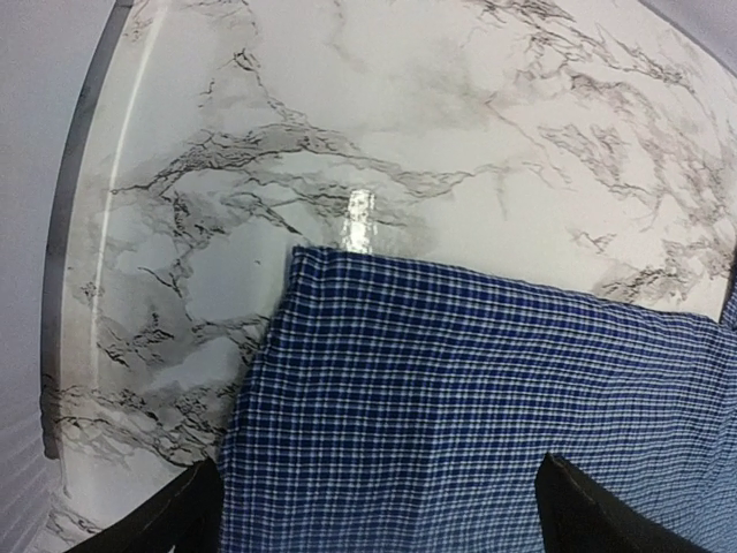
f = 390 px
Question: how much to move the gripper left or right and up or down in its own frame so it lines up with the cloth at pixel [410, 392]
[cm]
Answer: 1.4 centimetres right and 2.1 centimetres down

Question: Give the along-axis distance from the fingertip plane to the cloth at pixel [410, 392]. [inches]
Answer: 2.5 inches

